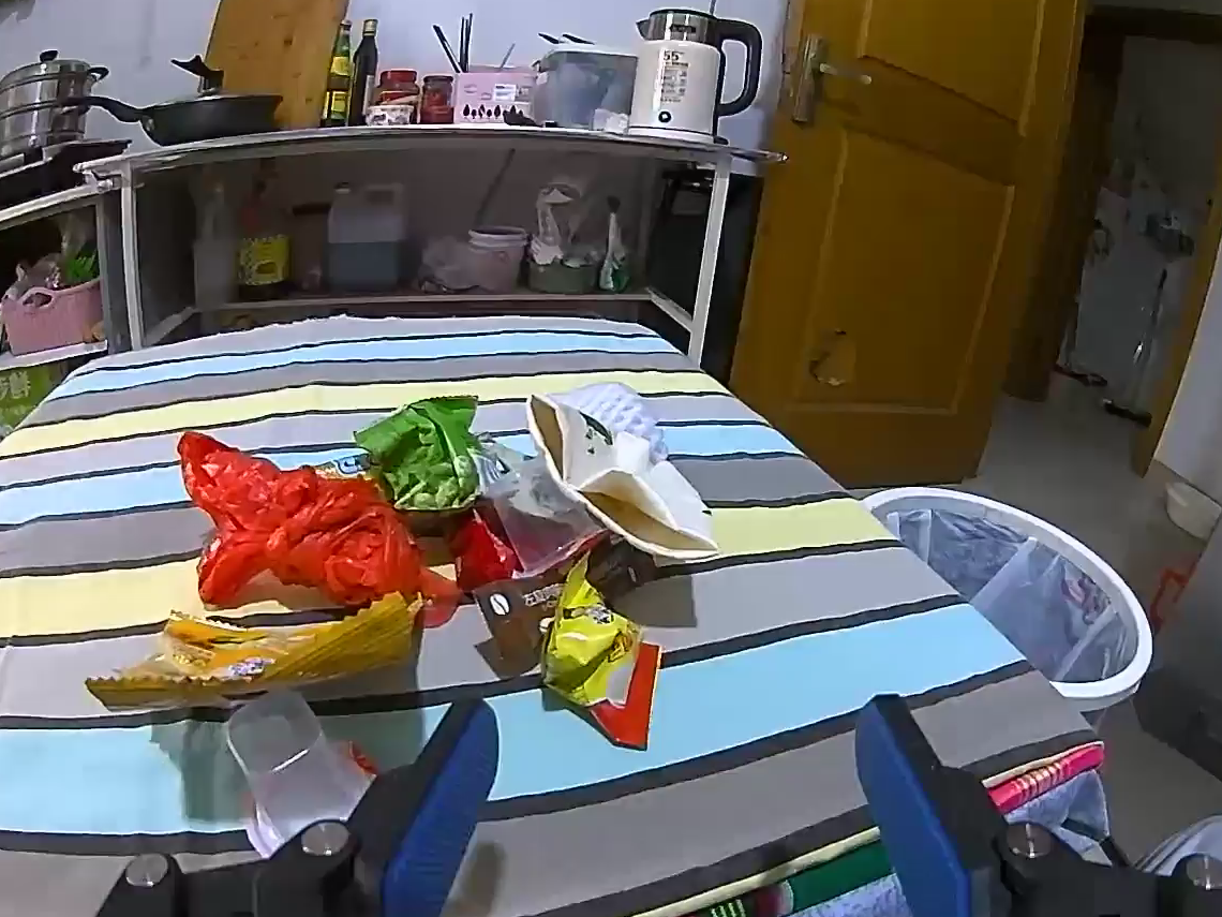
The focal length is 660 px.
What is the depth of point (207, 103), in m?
0.716
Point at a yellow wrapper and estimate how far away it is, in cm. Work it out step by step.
Position in the image: (590, 646)
Endpoints: (551, 622), (638, 647)
Size in pixels = sqrt((638 - 551)^2 + (647 - 622)^2) = 91 px
Actual size: about 2.9 cm
Depth = focal length * actual size / size in pixels = 660 * 2.9 / 91 = 21.0 cm
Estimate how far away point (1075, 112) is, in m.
2.013
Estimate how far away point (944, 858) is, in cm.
7.2
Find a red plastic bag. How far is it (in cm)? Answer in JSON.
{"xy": [298, 524], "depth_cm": 21.3}
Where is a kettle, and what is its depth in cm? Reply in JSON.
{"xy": [680, 64], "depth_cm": 85.5}
